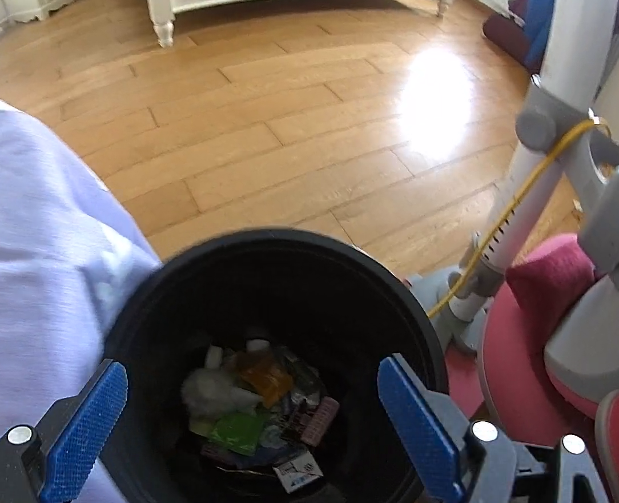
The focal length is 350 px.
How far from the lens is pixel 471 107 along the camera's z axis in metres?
1.28

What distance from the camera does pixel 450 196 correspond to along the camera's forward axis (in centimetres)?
96.9

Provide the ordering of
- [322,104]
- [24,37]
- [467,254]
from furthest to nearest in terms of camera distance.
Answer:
[24,37] > [322,104] > [467,254]

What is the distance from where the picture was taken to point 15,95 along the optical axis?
3.270ft

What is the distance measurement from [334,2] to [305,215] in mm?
1596

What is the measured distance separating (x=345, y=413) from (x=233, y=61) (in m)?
1.22

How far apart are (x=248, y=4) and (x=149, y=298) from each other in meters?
1.85

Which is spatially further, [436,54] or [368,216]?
[436,54]

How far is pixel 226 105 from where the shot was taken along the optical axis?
39.95 inches

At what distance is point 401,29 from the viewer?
1.60 metres

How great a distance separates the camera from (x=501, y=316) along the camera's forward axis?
0.38 m

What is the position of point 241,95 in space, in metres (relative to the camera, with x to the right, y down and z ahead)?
(-0.205, -0.510, 1.051)

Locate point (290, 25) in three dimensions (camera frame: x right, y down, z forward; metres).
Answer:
(-0.043, -1.054, 1.403)

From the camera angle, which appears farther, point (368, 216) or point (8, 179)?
point (368, 216)

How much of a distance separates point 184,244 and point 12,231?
2.015 feet

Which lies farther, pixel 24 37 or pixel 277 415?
pixel 24 37

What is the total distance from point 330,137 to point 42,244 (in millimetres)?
940

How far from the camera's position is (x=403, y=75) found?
1294 millimetres

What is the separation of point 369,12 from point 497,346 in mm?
1981

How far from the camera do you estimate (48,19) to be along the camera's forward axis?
1434 mm

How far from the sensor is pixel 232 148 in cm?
91.5

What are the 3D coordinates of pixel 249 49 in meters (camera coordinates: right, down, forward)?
(-0.207, -0.811, 1.231)

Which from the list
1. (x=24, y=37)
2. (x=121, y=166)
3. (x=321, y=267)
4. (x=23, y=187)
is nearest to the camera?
(x=23, y=187)
